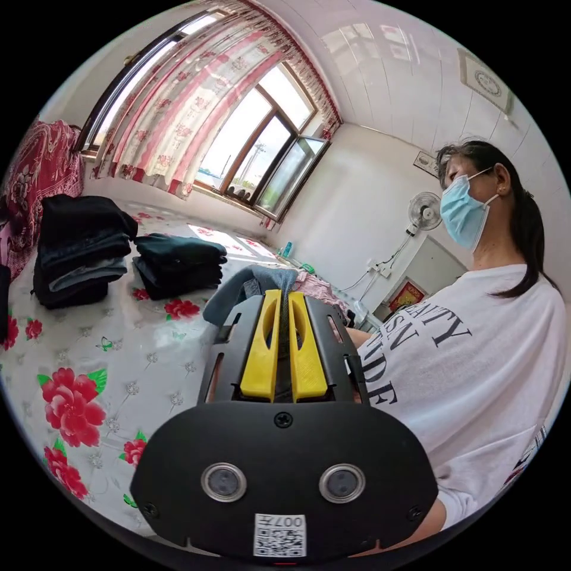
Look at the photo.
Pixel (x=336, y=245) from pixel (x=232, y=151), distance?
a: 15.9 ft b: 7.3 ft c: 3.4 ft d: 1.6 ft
b: 7.3 ft
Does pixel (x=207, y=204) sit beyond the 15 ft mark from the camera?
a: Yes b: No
b: No
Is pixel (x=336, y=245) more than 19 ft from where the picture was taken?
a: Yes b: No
b: No
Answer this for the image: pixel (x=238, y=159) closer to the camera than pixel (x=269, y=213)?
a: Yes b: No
a: Yes
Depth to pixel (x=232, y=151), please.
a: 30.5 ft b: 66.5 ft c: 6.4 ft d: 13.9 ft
c: 6.4 ft
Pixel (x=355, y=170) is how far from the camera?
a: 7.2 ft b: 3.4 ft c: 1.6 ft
a: 7.2 ft
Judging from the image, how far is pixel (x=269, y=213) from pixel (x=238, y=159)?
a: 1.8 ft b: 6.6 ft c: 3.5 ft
c: 3.5 ft
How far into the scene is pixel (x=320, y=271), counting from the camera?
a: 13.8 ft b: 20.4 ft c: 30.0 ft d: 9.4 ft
d: 9.4 ft
